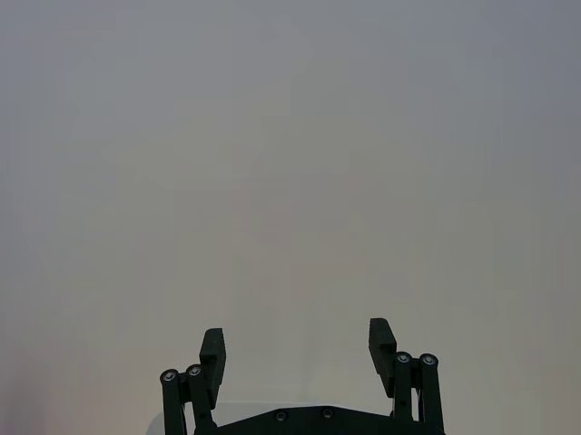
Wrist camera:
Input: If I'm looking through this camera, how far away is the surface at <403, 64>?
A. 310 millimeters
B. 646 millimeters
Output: A
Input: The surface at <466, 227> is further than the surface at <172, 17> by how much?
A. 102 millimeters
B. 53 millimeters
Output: B
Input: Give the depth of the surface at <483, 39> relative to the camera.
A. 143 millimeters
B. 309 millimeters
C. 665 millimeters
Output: B
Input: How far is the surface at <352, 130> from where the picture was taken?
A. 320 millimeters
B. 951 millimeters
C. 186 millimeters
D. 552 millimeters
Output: A
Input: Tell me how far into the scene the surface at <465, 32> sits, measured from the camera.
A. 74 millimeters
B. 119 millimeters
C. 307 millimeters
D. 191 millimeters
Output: C
